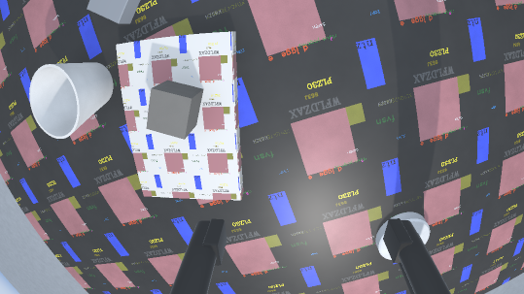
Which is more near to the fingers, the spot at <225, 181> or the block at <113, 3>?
spot at <225, 181>
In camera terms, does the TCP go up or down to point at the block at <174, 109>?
up
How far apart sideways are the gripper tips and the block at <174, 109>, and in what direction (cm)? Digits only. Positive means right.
-11.6
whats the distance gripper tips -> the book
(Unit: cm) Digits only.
21.7
